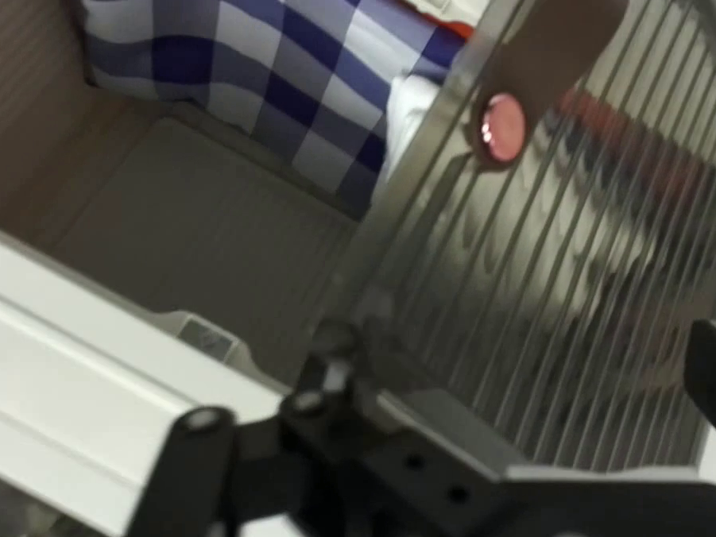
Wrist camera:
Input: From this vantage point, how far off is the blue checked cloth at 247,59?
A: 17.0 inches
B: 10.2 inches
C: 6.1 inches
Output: A: 17.0 inches
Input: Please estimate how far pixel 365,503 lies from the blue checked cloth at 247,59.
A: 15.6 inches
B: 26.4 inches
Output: A: 15.6 inches
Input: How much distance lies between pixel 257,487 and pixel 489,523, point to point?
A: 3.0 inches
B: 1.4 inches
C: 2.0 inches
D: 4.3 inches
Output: C: 2.0 inches
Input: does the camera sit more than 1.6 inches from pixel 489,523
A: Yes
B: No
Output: A: Yes
